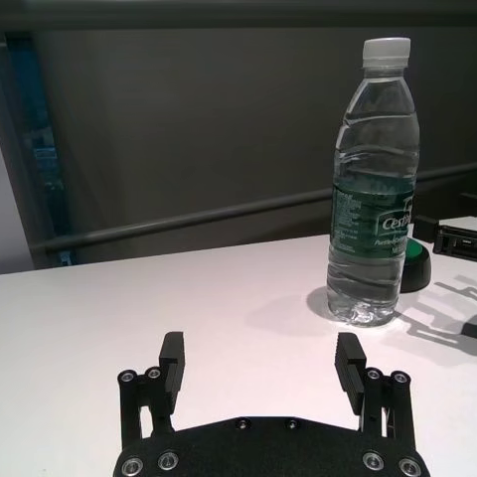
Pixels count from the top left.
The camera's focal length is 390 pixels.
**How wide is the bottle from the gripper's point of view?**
Roughly 0.059 m

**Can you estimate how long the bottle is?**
Roughly 0.215 m

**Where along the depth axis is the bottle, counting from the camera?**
Roughly 0.267 m

